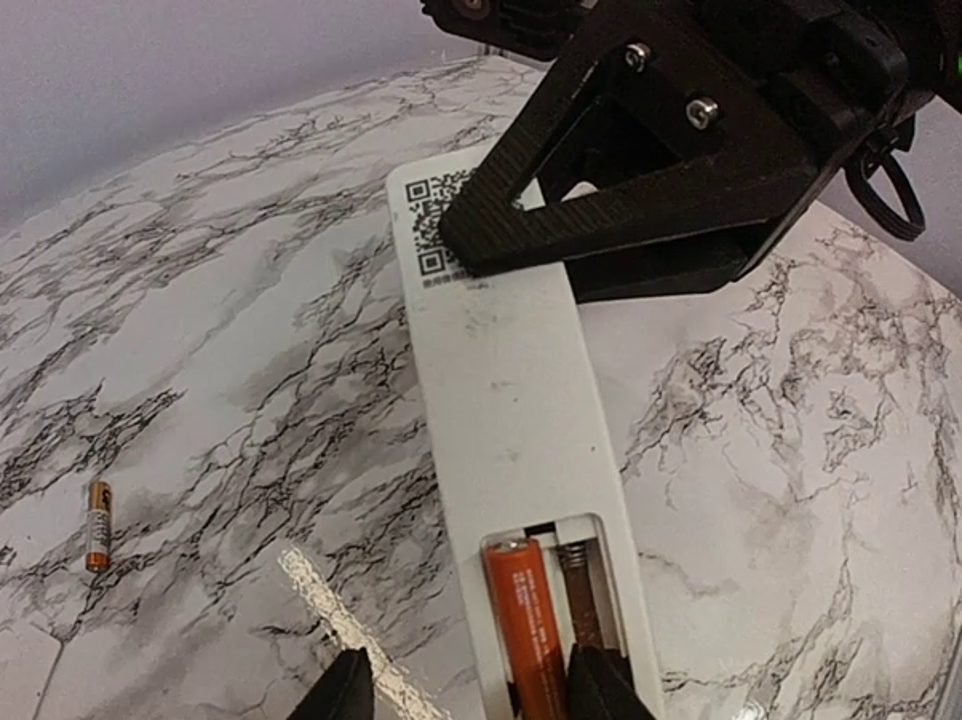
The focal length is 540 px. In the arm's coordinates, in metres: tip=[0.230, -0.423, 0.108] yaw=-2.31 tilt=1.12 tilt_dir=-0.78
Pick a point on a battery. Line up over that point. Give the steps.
Battery: pixel (515, 567)
Where the gripper would land: (468, 676)
Error right in the image ~ 0.008 m
Error up in the image ~ 0.017 m
Image right, in the arm's axes = (cos(yaw), sin(yaw)) = (cos(-2.31), sin(-2.31)) = (-0.674, -0.739)
Image up, in the arm's axes = (-sin(yaw), cos(yaw)) = (0.739, -0.674)
Move = error right * image right + error up * image up = 0.008 * (-0.674, -0.739) + 0.017 * (0.739, -0.674) = (0.007, -0.017) m
Goal = tip + move = (0.230, -0.423) + (0.007, -0.017) = (0.237, -0.440) m
Length of the move = sqrt(0.007**2 + (-0.017)**2) = 0.018 m
Lined up before the move (within 0.02 m)? 0.018 < 0.02, so yes
